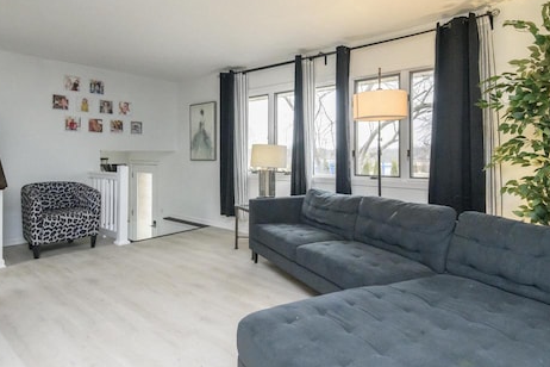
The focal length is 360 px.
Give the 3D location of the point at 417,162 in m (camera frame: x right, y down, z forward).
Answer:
(1.48, -0.23, 3.82)

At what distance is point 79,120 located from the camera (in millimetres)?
5367

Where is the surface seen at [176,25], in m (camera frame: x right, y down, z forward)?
(-1.01, -1.63, 3.61)

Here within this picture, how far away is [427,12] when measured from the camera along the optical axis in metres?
3.26

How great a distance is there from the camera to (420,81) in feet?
12.3

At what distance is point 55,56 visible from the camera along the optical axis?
4.80 m

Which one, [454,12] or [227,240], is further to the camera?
[227,240]

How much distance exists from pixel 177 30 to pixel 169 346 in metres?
3.03

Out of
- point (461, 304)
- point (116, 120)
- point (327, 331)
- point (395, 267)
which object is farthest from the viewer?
point (116, 120)

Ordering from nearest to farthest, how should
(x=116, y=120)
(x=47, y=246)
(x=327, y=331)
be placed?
1. (x=327, y=331)
2. (x=47, y=246)
3. (x=116, y=120)

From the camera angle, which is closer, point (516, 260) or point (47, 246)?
point (516, 260)

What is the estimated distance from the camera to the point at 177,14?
3.33m

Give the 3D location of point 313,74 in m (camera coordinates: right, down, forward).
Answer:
(0.48, -1.37, 4.45)

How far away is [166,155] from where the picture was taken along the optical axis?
6.84 meters

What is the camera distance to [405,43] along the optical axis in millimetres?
3729

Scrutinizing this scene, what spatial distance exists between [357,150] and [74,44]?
143 inches

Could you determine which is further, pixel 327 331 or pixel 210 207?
pixel 210 207

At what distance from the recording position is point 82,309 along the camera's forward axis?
9.26 feet

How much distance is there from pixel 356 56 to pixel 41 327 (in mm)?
3865

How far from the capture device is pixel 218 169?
5.84 meters

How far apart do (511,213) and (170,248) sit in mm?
3689

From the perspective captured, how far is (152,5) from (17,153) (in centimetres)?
316

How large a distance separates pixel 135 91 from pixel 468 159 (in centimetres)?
506
